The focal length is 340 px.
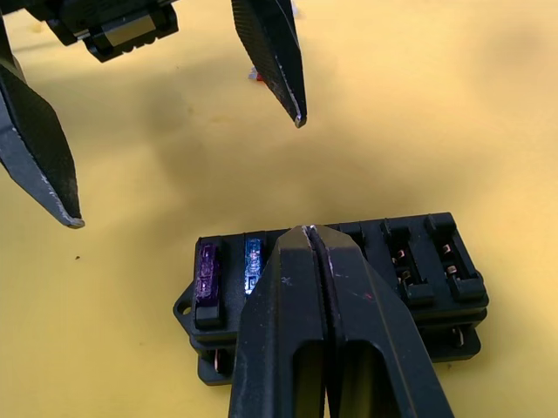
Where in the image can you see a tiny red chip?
[255, 76]

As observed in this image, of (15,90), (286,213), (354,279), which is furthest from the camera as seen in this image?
(286,213)

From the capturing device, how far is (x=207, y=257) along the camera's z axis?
0.351 feet

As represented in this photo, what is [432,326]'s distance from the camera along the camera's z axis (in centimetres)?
10.3

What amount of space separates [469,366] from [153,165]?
0.154m

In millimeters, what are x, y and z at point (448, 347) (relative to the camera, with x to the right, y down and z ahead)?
(54, 46, 109)

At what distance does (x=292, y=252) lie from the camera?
0.250 feet

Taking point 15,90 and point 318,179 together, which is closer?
point 15,90

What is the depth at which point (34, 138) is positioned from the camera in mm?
97

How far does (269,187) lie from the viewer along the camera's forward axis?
15.6cm

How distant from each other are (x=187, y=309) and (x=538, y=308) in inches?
4.90

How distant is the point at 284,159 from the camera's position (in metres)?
0.166

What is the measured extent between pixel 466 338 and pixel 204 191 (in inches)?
4.61

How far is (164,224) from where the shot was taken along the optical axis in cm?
14.6

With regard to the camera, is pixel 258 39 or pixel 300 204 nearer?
pixel 258 39

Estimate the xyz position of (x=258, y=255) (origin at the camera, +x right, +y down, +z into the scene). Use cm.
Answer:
(-0.7, 1.6, 11.0)

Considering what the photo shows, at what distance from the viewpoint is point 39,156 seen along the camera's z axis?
94 mm
